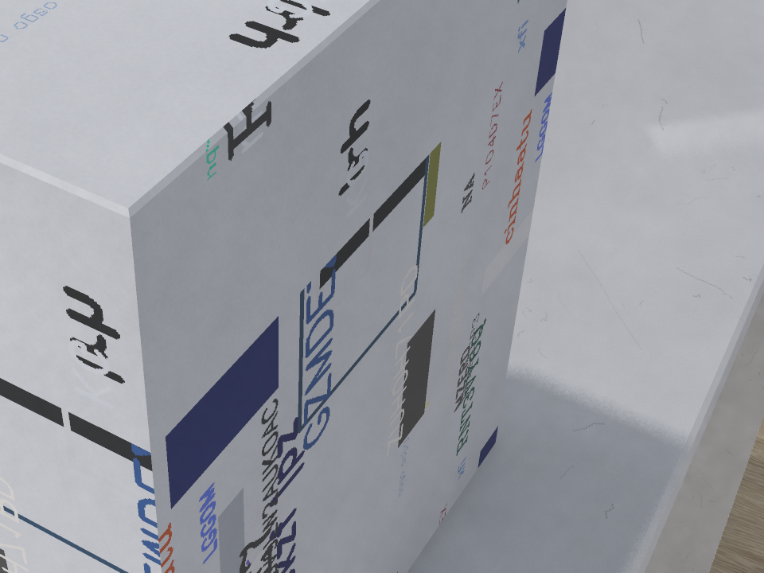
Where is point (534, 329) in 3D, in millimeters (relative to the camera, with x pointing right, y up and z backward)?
(52, -15, -474)

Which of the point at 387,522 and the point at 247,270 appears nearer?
the point at 247,270

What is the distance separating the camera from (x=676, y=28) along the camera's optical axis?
24.64 inches

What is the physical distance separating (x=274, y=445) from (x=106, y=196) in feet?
0.295

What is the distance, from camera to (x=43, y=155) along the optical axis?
19.6cm

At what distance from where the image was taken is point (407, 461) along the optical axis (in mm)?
353

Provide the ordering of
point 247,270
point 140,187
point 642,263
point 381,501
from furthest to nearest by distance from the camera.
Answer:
point 642,263, point 381,501, point 247,270, point 140,187

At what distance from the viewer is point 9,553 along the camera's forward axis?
26.8cm

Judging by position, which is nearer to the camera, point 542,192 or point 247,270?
point 247,270

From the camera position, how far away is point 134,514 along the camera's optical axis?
235 millimetres

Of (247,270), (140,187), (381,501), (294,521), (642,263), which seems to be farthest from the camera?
(642,263)

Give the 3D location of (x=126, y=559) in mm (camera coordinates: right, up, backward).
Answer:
(-45, -48, -246)

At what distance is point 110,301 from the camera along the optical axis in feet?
0.662

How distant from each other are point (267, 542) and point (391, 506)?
76 millimetres

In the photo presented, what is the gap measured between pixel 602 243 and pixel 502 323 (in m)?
0.135

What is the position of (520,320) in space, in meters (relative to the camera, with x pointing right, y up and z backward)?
(0.048, -0.012, -0.477)

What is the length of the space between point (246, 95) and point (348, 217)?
53mm

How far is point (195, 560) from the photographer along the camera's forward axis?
25.3 cm

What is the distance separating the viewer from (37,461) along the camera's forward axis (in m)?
0.241

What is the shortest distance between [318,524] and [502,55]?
4.37 inches

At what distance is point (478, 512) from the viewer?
16.31 inches

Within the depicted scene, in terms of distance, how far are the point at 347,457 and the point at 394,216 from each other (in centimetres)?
6.1
